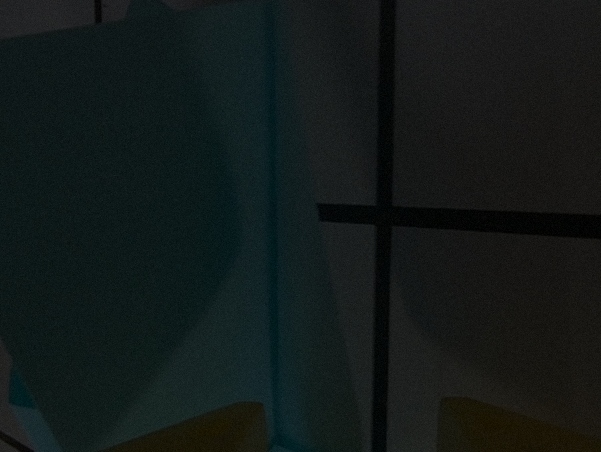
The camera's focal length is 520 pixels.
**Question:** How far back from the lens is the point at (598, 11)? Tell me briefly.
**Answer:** About 3.1 inches from the camera.

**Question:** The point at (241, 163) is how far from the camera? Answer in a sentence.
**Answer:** Its depth is about 4.7 inches.

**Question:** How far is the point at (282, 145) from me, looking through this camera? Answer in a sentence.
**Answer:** It's 4.8 inches away.

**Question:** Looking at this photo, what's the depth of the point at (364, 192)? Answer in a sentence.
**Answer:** The depth is 4.3 inches.

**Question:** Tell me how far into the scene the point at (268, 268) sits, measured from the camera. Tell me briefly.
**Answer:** Estimated at 4.9 inches.

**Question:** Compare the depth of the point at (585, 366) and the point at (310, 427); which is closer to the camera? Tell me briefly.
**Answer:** Should be the point at (585, 366).

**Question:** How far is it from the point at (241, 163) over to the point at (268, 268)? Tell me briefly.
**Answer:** 1.0 inches

